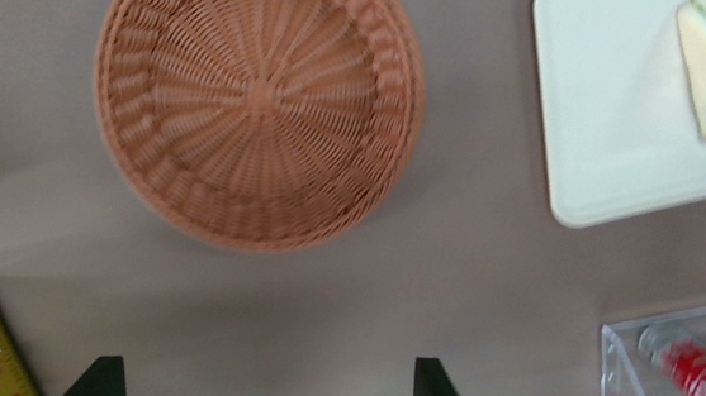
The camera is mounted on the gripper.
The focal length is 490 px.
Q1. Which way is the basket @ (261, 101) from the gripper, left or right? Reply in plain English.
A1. Left for the basket @ (261, 101).

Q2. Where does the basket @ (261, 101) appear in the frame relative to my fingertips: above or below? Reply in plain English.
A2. The basket @ (261, 101) appears above the fingertips in the frame.

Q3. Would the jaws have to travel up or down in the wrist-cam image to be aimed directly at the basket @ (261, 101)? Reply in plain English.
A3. Up in the wrist-cam view.

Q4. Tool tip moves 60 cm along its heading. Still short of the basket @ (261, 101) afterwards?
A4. no

